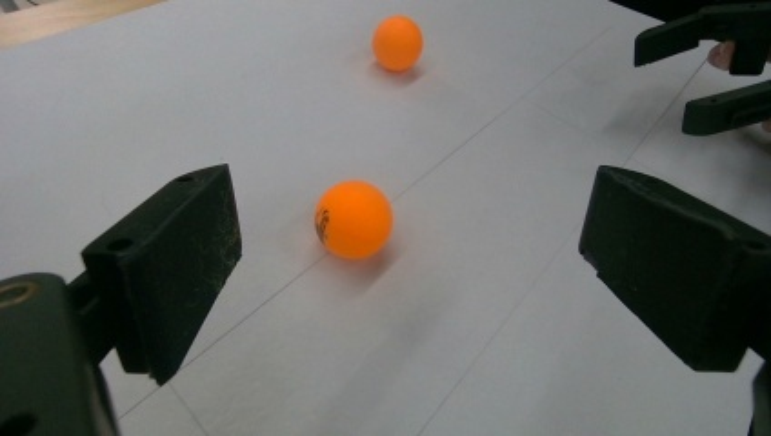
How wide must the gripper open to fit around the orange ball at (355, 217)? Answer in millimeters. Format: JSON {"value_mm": 38}
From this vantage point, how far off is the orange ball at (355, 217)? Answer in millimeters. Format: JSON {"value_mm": 185}
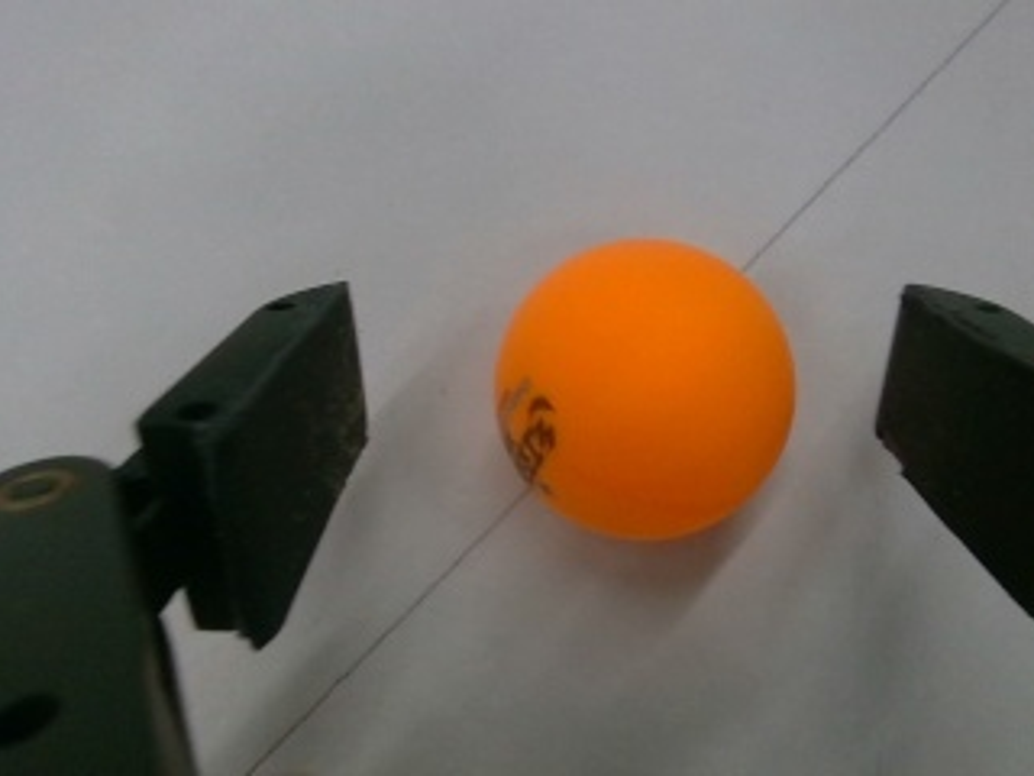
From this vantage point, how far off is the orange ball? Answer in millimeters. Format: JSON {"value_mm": 76}
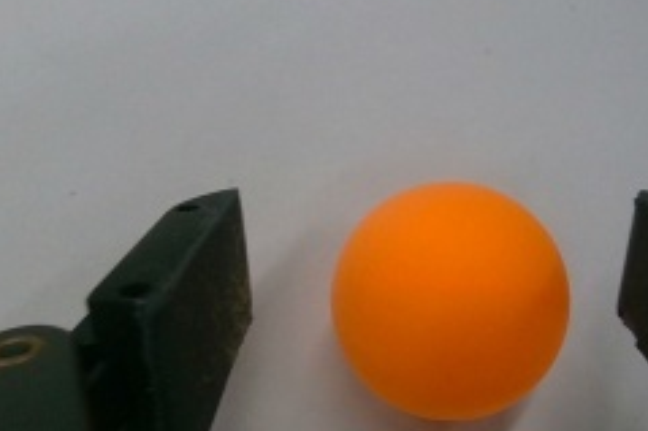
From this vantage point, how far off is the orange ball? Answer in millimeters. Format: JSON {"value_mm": 83}
